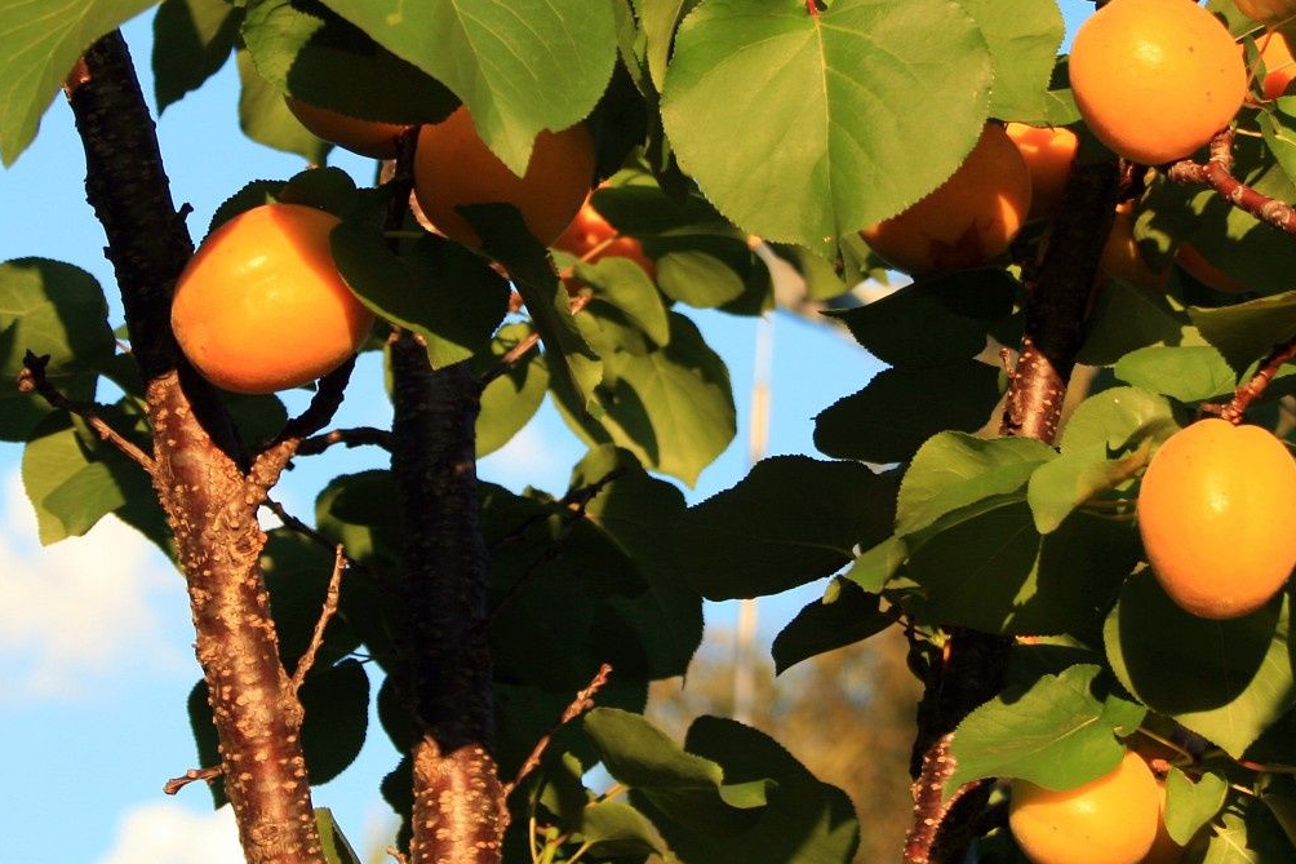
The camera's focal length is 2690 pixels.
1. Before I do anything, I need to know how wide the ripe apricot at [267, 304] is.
4.1 centimetres
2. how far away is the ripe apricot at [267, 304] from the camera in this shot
60.1 centimetres
